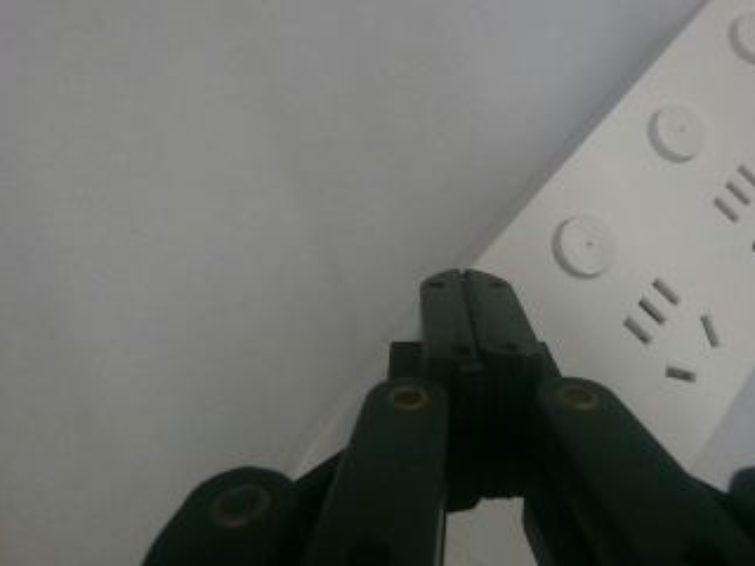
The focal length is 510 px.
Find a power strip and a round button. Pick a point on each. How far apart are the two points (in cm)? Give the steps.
Power strip: pixel (659, 253), depth: about 12.6 cm
Round button: pixel (581, 241), depth: about 12.0 cm
Offset in the image plane: about 2.1 cm
Depth offset = 12.6 - 12.0 = 0.6 cm
Straight-line distance = sqrt(offset in the image plane^2 + depth offset^2) = sqrt(2.1^2 + 0.6^2) = 2.2 cm
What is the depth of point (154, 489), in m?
0.12
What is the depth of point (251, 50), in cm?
14.8
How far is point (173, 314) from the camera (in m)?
0.13
